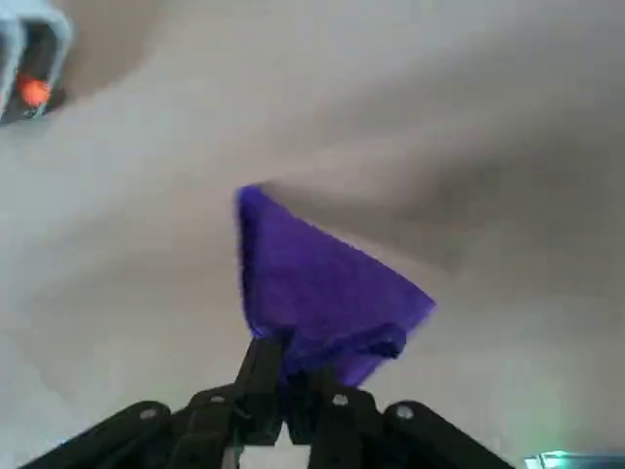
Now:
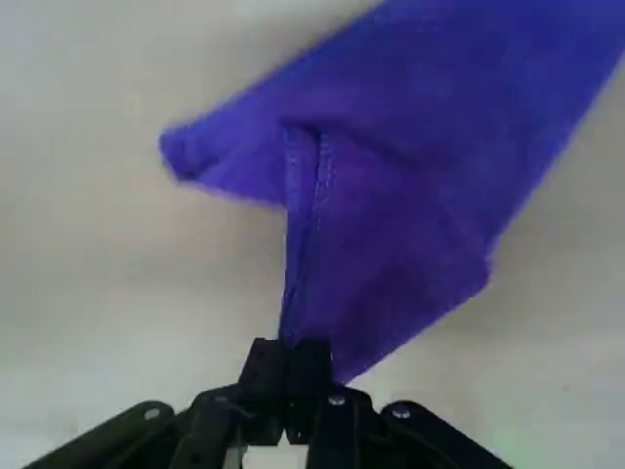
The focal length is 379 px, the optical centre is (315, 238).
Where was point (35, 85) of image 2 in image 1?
[294, 138]
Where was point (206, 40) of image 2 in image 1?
[408, 89]
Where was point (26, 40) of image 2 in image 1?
[294, 112]
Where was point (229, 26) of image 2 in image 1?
[424, 78]
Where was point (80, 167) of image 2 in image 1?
[314, 188]
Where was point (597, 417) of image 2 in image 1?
out of view
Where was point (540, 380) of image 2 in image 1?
out of view
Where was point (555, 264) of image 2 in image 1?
out of view
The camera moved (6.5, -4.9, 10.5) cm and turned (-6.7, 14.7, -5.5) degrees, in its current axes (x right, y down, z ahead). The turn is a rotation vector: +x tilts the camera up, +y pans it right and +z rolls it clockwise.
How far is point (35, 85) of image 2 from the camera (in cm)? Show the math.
Match in image 1: (294, 138)
Lens distortion: small
Corrected for the turn = (294, 138) rotated by (6.7, -14.7, 5.5) degrees = (203, 76)
Parallax in x = 203 - 35 = 168 px
Pixels from centre = 203 - 315 = -112 px
Depth = (focal length · move right - pixels from centre · move ahead) / parallax = (379 · 6.5 - (-112) · 10.5) / 168 = (2463.5 - (-1176)) / 168 = 3639.5 / 168 = 21.7 cm
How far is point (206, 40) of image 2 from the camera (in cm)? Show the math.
Match in image 1: (408, 89)
Lens distortion: small
Corrected for the turn = (408, 89) rotated by (6.7, -14.7, 5.5) degrees = (327, 47)
Parallax in x = 327 - 206 = 121 px
Pixels from centre = 327 - 315 = 12 px
Depth = (focal length · move right - pixels from centre · move ahead) / parallax = (379 · 6.5 - 12 · 10.5) / 121 = (2463.5 - 126) / 121 = 2337.5 / 121 = 19.3 cm
